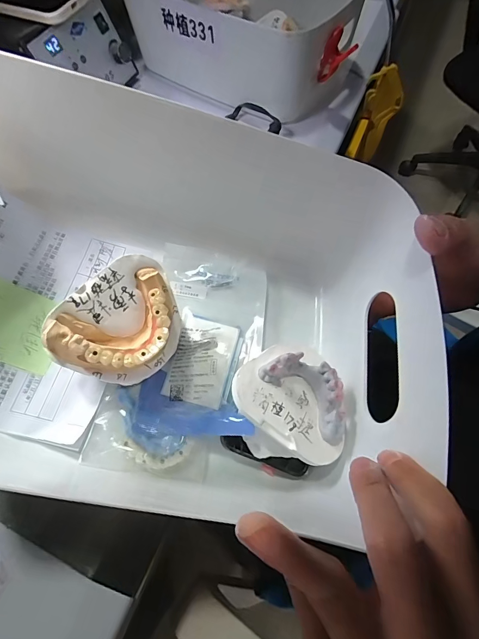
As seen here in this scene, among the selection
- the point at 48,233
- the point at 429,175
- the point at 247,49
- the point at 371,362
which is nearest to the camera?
the point at 371,362

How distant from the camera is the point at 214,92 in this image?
0.49m

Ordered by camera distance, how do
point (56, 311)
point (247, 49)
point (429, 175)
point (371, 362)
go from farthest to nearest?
point (429, 175) → point (247, 49) → point (371, 362) → point (56, 311)

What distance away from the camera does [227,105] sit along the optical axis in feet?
1.63

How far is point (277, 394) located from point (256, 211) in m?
0.14

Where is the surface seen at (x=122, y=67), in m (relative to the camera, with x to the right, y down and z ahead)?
(-0.176, -0.377, 0.499)

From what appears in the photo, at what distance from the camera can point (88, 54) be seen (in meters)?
0.45

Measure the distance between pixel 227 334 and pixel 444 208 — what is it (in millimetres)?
1944

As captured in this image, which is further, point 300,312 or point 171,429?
point 300,312

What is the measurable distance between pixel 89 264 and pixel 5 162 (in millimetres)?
88

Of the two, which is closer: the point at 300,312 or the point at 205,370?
the point at 205,370

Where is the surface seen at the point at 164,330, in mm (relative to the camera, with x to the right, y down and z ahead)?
(-44, 6, 206)

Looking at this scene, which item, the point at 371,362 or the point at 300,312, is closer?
the point at 371,362

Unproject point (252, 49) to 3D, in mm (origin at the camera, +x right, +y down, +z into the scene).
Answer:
(15, -324, 400)

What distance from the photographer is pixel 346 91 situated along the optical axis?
52.0 cm

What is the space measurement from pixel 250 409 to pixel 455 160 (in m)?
1.84

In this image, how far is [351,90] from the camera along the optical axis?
53.0 centimetres

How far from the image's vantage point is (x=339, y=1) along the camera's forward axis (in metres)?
0.54

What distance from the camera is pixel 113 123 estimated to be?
21.2 centimetres

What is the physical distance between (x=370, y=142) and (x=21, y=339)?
0.62m

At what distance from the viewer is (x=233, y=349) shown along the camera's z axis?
261 mm

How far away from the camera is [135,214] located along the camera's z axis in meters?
0.29

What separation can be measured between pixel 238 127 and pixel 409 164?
5.930 feet
